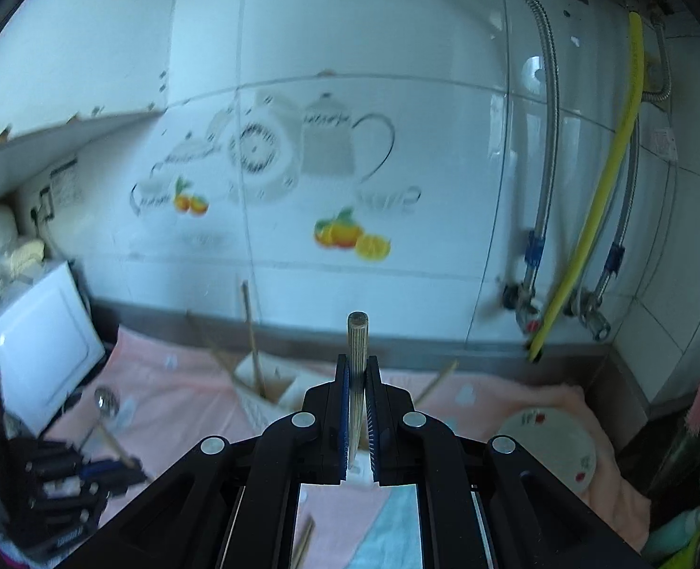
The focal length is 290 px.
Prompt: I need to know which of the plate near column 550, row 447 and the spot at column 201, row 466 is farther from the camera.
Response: The more distant is the plate near column 550, row 447.

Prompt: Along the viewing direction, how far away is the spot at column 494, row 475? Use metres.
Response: Close to 0.052 m.

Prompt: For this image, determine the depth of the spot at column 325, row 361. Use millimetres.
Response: I'd estimate 445 mm.

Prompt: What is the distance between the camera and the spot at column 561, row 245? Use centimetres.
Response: The camera is 32.4 cm from the spot at column 561, row 245.

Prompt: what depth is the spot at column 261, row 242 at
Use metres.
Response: The camera is 0.391 m from the spot at column 261, row 242.

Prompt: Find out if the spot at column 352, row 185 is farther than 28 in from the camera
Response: no

